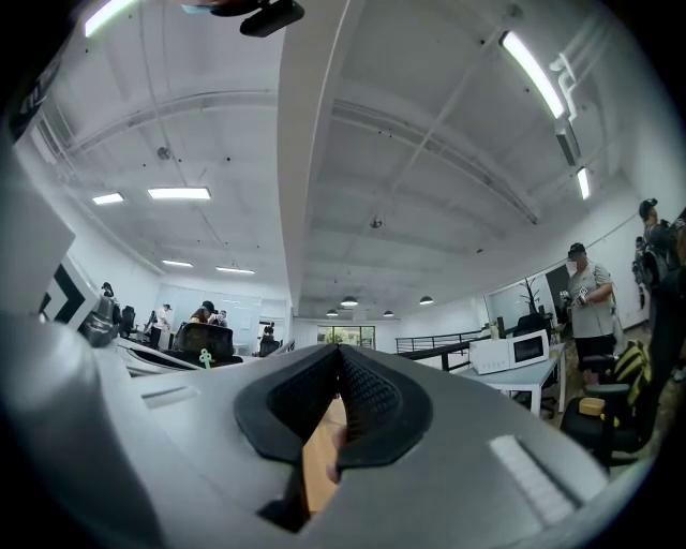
Is it pixel <440, 224> or pixel <263, 257> that's farther from the camera?
pixel <263, 257>
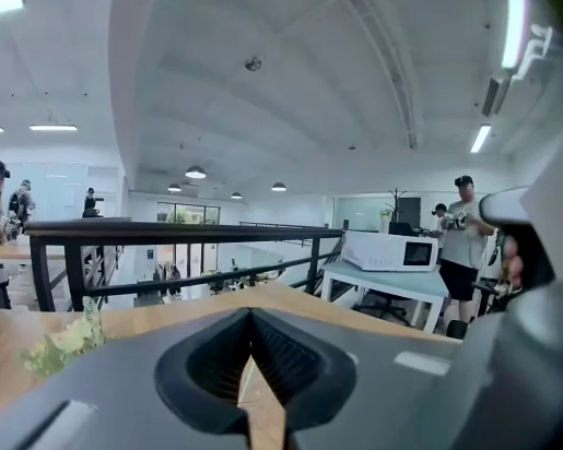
Is it pixel <160, 205> or pixel <314, 275> that's farther from the camera?
pixel <160, 205>
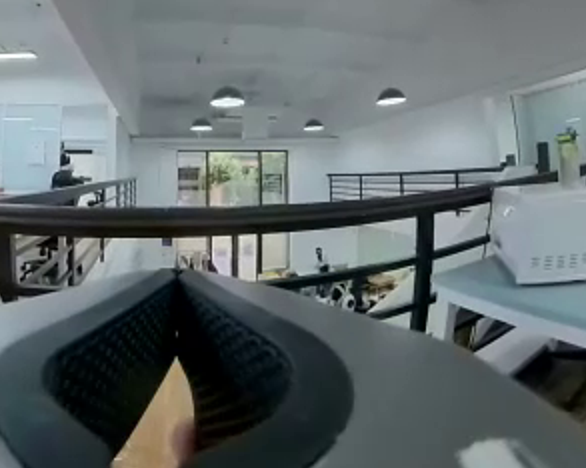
Is it pixel <97, 153> or pixel <103, 71> that's farther from the camera?
pixel <97, 153>
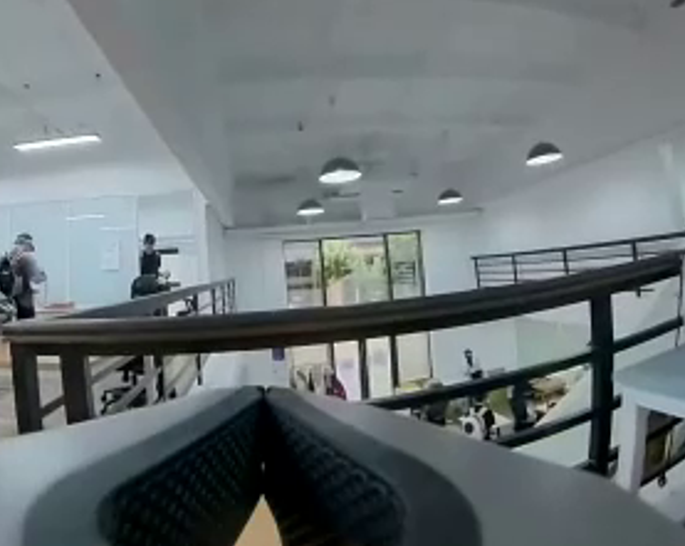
Is it pixel <458, 48> or pixel <453, 203> that's farther from the camera?
pixel <453, 203>
